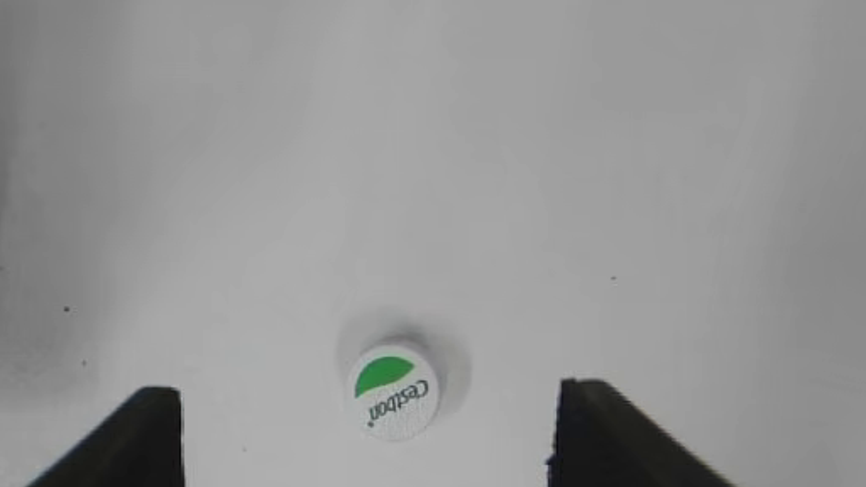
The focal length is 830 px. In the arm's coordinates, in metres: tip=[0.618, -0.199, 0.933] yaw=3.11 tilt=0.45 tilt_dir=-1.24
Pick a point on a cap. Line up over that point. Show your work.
Cap: at (391, 388)
Spot straight below the gripper: (442, 340)
Error right in the image ≈ -0.017 m
Error up in the image ≈ -0.016 m
Image right, in the arm's axes = (cos(yaw), sin(yaw)) = (cos(3.11), sin(3.11)) = (-1.000, 0.032)
Image up, in the arm's axes = (-sin(yaw), cos(yaw)) = (-0.032, -1.000)
Move = error right * image right + error up * image up = -0.017 * (-1.000, 0.032) + (-0.016) * (-0.032, -1.000) = (0.018, 0.015) m
New position = tip + move = (0.618, -0.199) + (0.018, 0.015) = (0.636, -0.184) m
Distance to move = sqrt(0.018^2 + 0.015^2) = 0.023 m
Lined up already (within 0.02 m)? 0.023 >= 0.02, so no
